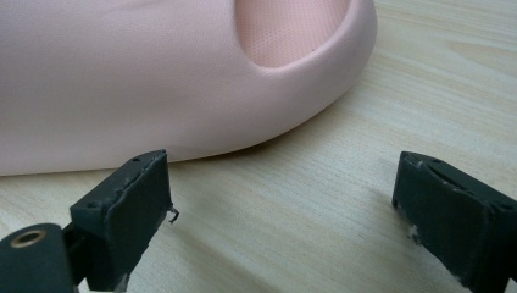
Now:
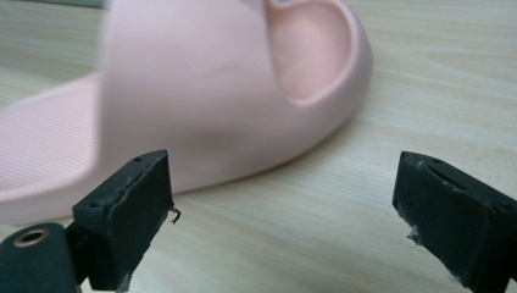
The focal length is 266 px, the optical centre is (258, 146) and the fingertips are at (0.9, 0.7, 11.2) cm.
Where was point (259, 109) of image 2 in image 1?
[208, 70]
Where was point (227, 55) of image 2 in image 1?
out of view
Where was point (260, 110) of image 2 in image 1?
[210, 72]
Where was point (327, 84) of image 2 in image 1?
[310, 52]
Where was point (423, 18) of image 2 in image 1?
[448, 0]
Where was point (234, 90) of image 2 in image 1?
[175, 39]
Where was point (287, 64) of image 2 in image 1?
[266, 26]
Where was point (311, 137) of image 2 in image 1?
[279, 121]
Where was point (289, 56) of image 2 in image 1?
[271, 17]
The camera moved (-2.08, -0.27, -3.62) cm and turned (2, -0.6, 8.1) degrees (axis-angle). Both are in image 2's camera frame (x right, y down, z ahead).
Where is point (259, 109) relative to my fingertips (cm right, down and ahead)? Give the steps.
In image 1: (208, 70)
Lens distortion: small
Without the rotation = (208, 70) rotated by (-2, 0.6, -8.1) degrees = (202, 88)
Disparity in x = 202 - 259 = -57 px
Pixels from centre = 202 - 258 = -56 px
Depth = (focal length · move right - pixels from centre · move ahead) / disparity = (266 · (-2.08) - (-56) · (-3.62)) / (-57) = (-553.28 - 202.72) / (-57) = -756 / (-57) = 13.3 cm
Right of the camera = (x - centre x) · depth / focal length = (259 - 258) · 13.3 / 266 = 0.1 cm
Down from the camera = (y - centre y) · depth / focal length = (109 - 146) · 13.3 / 266 = -1.9 cm
Offset = (right, down, depth) - fingertips = (0.1, -1.9, 13.3) - (0.9, 0.7, 11.2) = (-0.8, -2.6, 2.1) cm
Between the fingers? no
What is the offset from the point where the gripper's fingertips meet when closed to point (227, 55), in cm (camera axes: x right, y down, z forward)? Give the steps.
In image 1: out of view, so can't triangulate
Estimated depth ≈ 12.2 cm
Right of the camera = (x - centre x) · depth / focal length = (227 - 258) · 12.2 / 266 = -1.4 cm
Down from the camera = (y - centre y) · depth / focal length = (55 - 146) · 12.2 / 266 = -4.2 cm
Offset = (right, down, depth) - fingertips = (-1.4, -4.2, 12.2) - (0.9, 0.7, 11.2) = (-2.3, -4.9, 1.0) cm
Between the fingers? no
